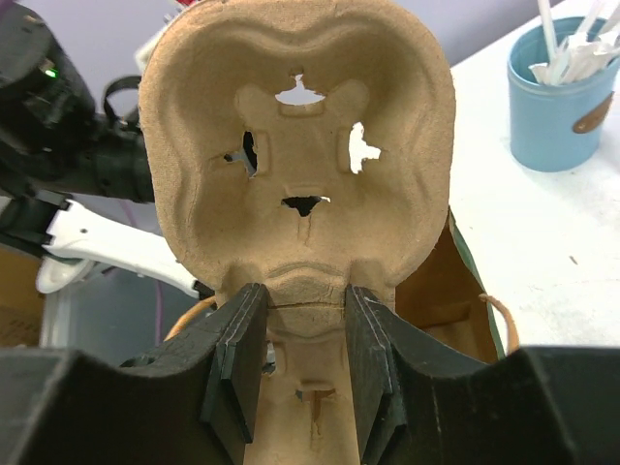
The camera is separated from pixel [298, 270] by 14.4 cm.
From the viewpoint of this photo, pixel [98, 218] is 47.6 cm away.
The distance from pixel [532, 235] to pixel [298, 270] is 44.5 cm.
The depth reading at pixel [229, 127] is 15.5 cm.
